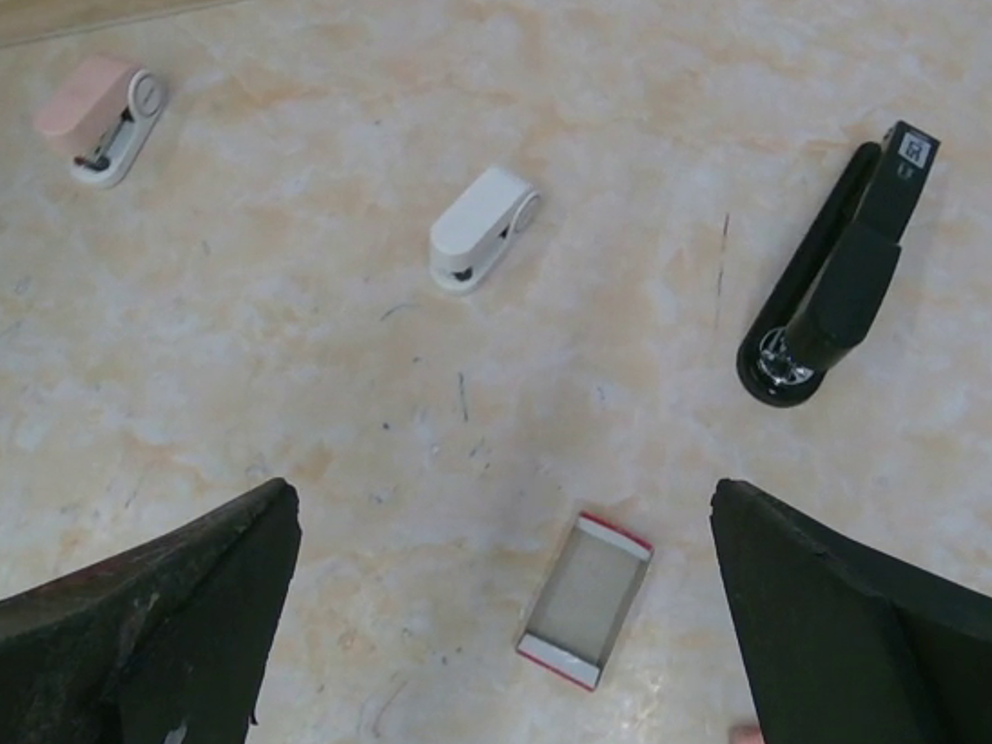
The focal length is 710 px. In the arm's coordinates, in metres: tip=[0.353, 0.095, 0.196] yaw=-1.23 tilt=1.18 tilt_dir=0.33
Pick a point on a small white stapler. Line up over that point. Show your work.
Small white stapler: at (481, 225)
Going straight down, the gripper lands at: (502, 561)
Error right in the image ≈ -0.013 m
Error up in the image ≈ 0.146 m
Image right, in the arm's axes = (cos(yaw), sin(yaw)) = (cos(-1.23), sin(-1.23)) = (0.334, -0.942)
Image up, in the arm's axes = (-sin(yaw), cos(yaw)) = (0.942, 0.334)
Move = error right · image right + error up · image up = -0.013 · (0.334, -0.942) + 0.146 · (0.942, 0.334) = (0.133, 0.061) m
Goal = tip + move = (0.353, 0.095) + (0.133, 0.061) = (0.486, 0.156) m
Length of the move = √(0.133² + 0.061²) = 0.146 m
Lined up to begin with (within 0.02 m)? 0.146 ≥ 0.02, so no
